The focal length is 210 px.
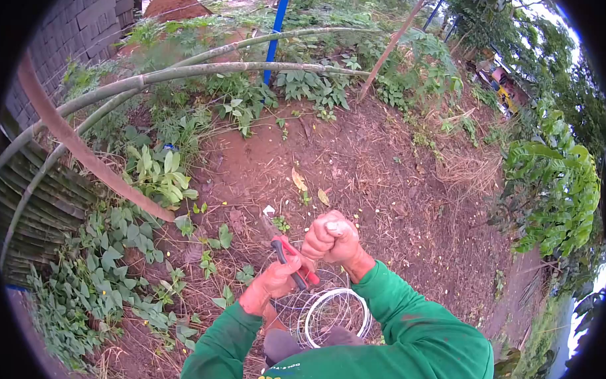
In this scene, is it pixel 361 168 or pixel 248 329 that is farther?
pixel 361 168

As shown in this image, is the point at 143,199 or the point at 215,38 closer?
the point at 143,199

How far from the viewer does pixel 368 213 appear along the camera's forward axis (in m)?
1.519

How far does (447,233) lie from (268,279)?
7.241 feet

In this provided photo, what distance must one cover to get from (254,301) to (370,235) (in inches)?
49.47

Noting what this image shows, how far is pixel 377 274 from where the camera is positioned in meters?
0.321

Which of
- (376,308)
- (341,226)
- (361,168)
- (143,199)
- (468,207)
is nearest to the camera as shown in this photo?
(341,226)

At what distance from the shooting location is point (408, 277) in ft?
4.939

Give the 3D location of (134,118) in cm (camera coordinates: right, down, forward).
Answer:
(-120.9, -51.9, 102.1)

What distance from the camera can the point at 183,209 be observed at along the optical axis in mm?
1061

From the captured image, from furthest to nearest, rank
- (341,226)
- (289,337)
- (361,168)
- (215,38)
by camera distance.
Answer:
(361,168)
(215,38)
(289,337)
(341,226)

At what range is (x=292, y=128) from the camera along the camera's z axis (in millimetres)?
1516

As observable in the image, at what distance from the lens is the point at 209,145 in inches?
49.00

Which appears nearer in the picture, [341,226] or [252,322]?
[341,226]

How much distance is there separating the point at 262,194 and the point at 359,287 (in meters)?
1.073

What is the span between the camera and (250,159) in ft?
4.394

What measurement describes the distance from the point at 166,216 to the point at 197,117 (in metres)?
0.641

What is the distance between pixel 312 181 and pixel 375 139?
0.806 m

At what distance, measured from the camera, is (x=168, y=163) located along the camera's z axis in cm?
75.9

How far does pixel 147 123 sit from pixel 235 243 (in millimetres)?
1041

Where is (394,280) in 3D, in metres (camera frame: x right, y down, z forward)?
(0.176, 0.174, 0.335)

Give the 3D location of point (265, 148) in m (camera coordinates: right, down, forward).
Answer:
(-0.262, -0.288, 1.394)

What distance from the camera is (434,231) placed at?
5.674 ft
